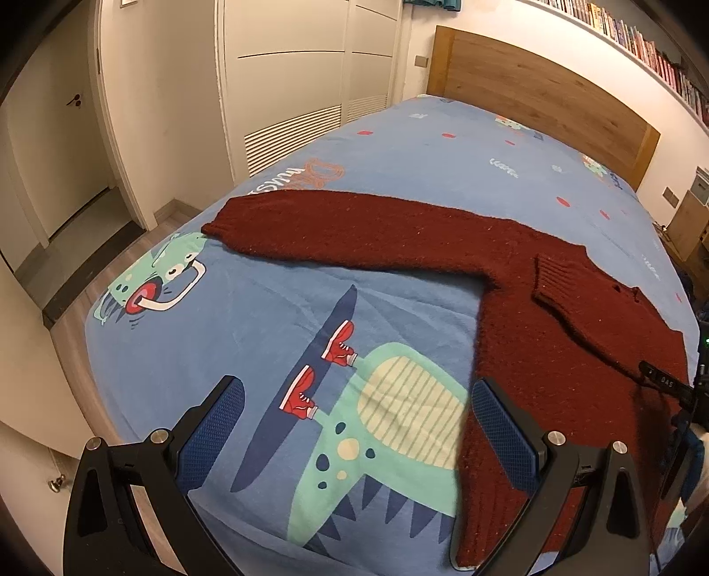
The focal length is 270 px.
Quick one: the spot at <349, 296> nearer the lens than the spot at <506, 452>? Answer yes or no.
no
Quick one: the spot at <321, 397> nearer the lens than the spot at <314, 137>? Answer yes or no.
yes
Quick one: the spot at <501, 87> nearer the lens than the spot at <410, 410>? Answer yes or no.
no
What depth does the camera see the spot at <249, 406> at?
211 millimetres
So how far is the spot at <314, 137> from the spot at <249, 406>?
1212 millimetres
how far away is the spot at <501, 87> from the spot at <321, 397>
1871 millimetres
